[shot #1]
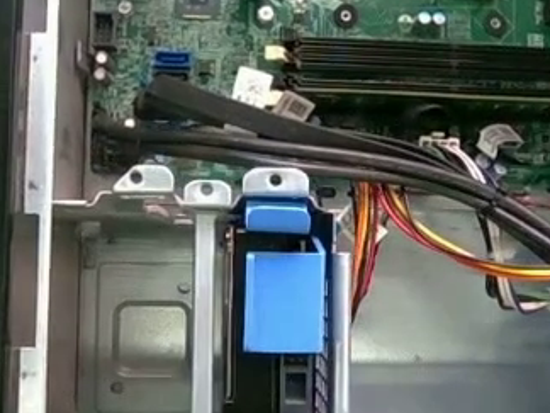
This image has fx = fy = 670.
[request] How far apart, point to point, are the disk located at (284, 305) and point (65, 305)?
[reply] approximately 15.2 cm
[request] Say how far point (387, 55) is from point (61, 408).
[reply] approximately 21.5 cm
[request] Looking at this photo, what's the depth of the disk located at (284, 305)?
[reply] approximately 17.4 cm
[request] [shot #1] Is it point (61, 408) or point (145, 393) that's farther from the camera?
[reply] point (145, 393)
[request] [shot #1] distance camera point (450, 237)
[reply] approximately 33.8 cm
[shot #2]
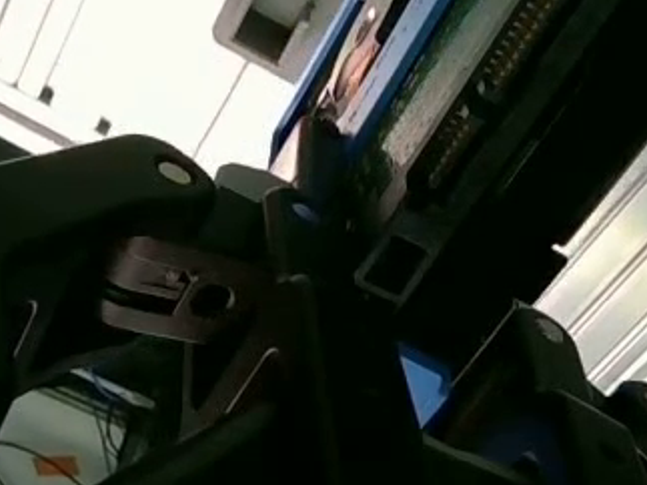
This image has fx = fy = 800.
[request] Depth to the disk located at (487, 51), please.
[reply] approximately 11.3 cm
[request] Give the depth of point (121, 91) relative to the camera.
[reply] approximately 50.4 cm
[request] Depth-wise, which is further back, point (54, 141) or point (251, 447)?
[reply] point (54, 141)
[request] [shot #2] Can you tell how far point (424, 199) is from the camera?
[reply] approximately 11.9 cm
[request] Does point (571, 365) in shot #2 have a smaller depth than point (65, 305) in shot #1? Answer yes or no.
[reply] yes
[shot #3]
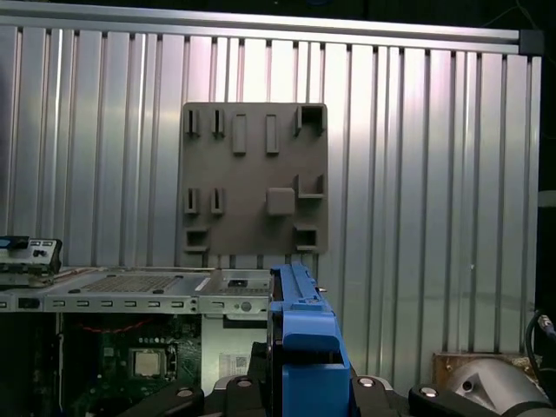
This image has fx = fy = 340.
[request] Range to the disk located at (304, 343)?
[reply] approximately 10.7 cm
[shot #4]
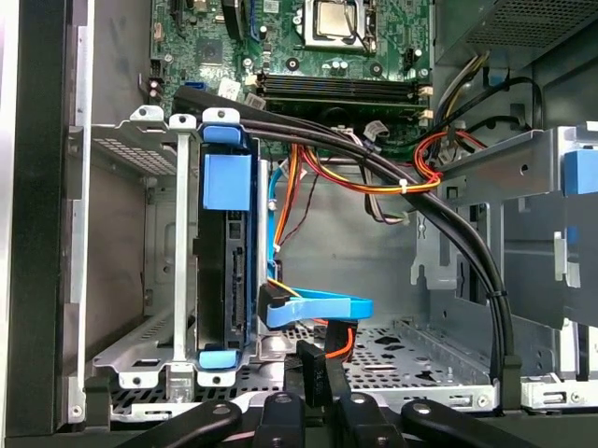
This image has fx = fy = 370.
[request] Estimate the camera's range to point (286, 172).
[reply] approximately 26.9 cm
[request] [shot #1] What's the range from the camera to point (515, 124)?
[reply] approximately 32.7 cm
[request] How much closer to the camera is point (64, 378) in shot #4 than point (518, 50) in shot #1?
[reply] 17.1 cm
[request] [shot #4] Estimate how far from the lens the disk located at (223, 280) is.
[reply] approximately 17.6 cm
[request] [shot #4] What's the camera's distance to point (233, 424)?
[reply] approximately 9.8 cm
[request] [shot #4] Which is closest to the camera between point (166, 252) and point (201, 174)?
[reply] point (201, 174)
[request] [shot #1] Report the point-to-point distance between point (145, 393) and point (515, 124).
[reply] approximately 22.1 cm
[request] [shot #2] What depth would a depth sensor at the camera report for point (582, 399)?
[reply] approximately 11.3 cm
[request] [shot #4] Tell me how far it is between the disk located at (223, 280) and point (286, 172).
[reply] approximately 11.7 cm
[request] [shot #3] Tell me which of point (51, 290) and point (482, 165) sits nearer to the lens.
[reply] point (51, 290)
